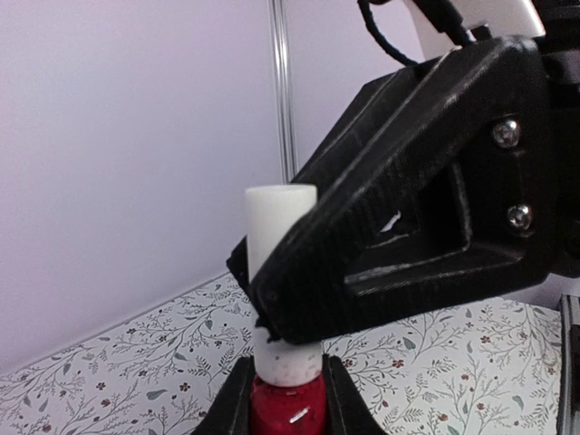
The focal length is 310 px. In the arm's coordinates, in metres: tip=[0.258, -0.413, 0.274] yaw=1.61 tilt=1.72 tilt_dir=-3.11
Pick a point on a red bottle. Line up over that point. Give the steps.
Red bottle: at (288, 410)
Going straight down, the gripper lands: below the image
Gap right in the image: about 0.001 m
Gap up in the image: about -0.028 m, ignoring height (the point only appears above the landing spot because of the viewpoint)
Image right, in the arm's axes = (cos(yaw), sin(yaw)) = (cos(1.61), sin(1.61)) = (-0.039, 0.999)
Image up, in the arm's axes = (-sin(yaw), cos(yaw)) = (-0.999, -0.039)
Move = gap right * image right + gap up * image up = 0.001 * (-0.039, 0.999) + (-0.028) * (-0.999, -0.039) = (0.028, 0.002) m
Goal = tip + move = (0.258, -0.413) + (0.028, 0.002) = (0.286, -0.411) m
Length of the move = sqrt(0.028^2 + 0.002^2) = 0.028 m
Lined up before moving (within 0.02 m)? 0.028 >= 0.02, so no
